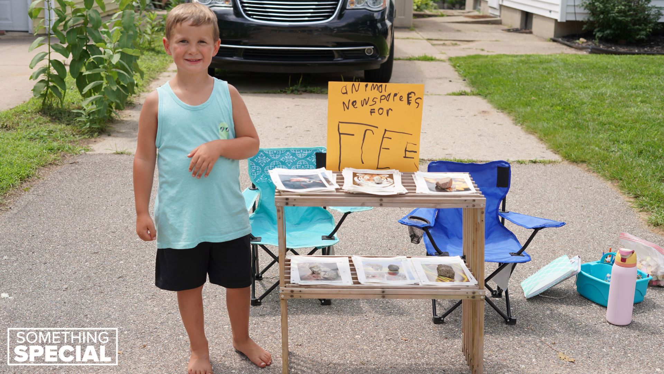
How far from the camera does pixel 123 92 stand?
6.46 meters

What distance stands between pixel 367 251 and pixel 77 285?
176 cm

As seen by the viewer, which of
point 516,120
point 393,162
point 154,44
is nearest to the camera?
point 393,162

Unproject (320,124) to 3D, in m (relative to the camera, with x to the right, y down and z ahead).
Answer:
(-0.13, -0.68, 6.91)

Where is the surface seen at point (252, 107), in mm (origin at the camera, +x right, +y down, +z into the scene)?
(-929, -933, 7523)

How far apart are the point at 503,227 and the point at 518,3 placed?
44.4ft

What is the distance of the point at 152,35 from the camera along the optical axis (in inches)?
436

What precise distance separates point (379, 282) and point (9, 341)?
1.80 m

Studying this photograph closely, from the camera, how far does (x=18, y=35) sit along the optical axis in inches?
480

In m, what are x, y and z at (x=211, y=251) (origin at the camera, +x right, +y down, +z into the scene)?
(-0.53, 0.28, 2.79)

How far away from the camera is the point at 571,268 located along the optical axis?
354 centimetres

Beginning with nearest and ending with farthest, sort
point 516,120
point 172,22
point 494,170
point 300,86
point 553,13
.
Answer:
point 172,22 → point 494,170 → point 516,120 → point 300,86 → point 553,13

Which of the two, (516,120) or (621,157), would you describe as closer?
(621,157)

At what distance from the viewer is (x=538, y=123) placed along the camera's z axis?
22.7 ft

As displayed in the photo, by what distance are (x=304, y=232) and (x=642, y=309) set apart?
1898mm

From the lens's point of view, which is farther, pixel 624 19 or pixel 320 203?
pixel 624 19

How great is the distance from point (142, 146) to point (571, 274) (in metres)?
2.37

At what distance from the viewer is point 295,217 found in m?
3.92

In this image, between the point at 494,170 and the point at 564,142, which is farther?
the point at 564,142

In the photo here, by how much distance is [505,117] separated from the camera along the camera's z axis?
24.4ft

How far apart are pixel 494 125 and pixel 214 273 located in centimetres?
492

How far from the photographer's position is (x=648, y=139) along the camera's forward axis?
620 cm

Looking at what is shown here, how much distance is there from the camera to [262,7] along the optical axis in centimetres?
764
